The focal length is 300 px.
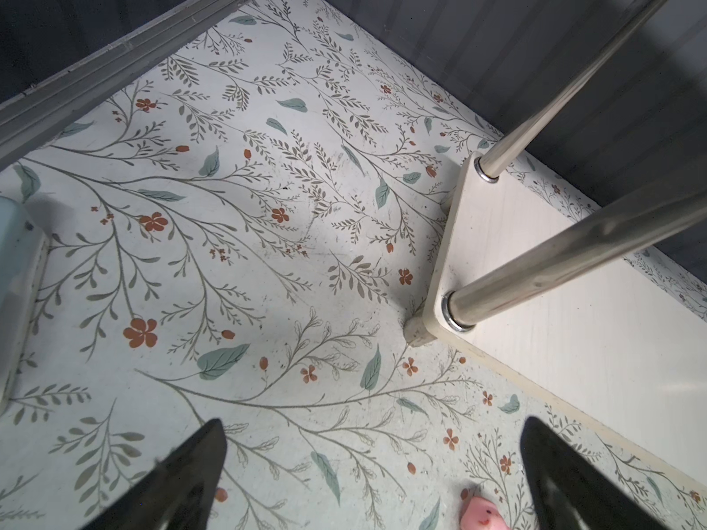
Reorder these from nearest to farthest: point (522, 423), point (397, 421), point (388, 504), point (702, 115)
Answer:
point (388, 504) < point (397, 421) < point (522, 423) < point (702, 115)

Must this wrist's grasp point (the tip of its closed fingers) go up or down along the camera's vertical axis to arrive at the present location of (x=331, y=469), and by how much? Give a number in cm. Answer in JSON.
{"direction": "down", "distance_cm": 7.9}

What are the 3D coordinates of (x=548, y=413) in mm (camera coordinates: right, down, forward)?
(196, 139, 286)

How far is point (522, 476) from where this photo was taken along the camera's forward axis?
249 millimetres

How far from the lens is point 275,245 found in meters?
0.254

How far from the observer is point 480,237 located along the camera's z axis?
0.252 m

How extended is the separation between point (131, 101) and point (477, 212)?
30.6 centimetres

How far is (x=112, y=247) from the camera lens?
21.1 centimetres

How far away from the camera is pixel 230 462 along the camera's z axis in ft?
0.613

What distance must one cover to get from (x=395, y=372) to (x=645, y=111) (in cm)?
52.2

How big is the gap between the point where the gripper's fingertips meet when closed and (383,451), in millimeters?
148

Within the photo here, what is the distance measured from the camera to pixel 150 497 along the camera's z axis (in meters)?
0.068

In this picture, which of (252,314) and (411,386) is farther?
(411,386)

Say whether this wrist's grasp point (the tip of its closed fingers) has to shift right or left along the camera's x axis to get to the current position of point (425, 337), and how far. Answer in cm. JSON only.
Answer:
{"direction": "right", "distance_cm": 5.4}

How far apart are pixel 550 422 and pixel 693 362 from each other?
0.181 meters

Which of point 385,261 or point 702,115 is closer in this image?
point 385,261

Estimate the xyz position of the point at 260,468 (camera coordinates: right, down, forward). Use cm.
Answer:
(-5.8, 11.9, 19.0)

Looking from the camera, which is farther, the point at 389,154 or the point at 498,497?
the point at 389,154

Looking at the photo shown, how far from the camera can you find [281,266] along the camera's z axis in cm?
24.8

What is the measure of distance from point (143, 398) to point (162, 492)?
0.469 ft

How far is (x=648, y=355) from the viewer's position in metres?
0.275

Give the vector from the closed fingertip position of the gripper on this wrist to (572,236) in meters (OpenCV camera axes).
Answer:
(0.096, -0.063, 0.038)

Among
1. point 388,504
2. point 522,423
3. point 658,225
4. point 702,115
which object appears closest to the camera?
point 658,225

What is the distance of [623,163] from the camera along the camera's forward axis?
473mm

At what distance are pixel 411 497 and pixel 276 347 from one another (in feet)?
0.461

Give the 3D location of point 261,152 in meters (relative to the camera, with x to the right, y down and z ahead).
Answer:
(-0.085, -0.098, 0.285)

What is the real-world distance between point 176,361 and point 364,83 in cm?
35.7
